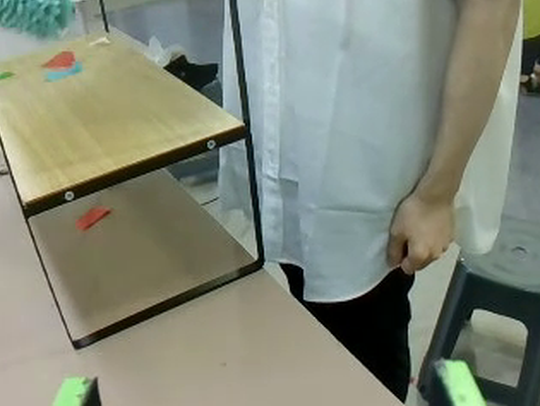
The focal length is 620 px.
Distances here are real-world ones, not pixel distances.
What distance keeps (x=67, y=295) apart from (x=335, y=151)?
0.33 m

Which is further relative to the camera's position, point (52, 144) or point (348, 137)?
point (348, 137)

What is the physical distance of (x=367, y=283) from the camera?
2.554ft

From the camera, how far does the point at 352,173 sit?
696mm

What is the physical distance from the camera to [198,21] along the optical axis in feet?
8.59

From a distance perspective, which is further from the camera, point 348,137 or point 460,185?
point 460,185

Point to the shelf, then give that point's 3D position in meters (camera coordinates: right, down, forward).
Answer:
[114, 117], at (-0.148, -0.082, 0.572)

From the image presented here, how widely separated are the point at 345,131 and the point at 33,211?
1.173ft

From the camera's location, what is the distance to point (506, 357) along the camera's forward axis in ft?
4.88

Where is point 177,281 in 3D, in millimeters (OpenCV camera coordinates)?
(-93, 80, 614)

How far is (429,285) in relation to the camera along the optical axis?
180.3cm

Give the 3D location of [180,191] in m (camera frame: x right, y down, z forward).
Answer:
(-0.110, -0.015, 0.762)

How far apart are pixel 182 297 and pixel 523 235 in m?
0.99

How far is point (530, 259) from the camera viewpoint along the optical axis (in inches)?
49.51

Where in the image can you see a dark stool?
(516,286)

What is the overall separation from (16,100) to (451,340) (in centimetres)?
104.2

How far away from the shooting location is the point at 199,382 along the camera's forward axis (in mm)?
502

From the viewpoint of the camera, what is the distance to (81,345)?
1.775 ft

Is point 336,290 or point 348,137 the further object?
point 336,290
